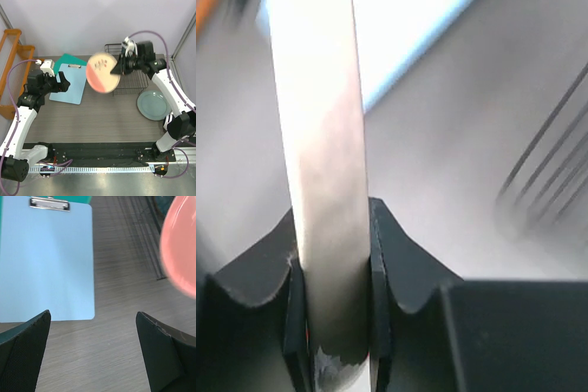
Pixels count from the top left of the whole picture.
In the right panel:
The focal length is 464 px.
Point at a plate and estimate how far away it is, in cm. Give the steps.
Position in the image: (313, 78)
Edges: (280, 116), (361, 108)
Apparent size = √((361 − 280)² + (116 − 108)²) = 81 px
True size ≈ 1.4 cm
Distance from the camera = focal length × true size / apparent size = 464 × 1.4 / 81 = 8.0 cm
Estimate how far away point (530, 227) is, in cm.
39.8
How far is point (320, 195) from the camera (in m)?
0.083
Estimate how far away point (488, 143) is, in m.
0.424
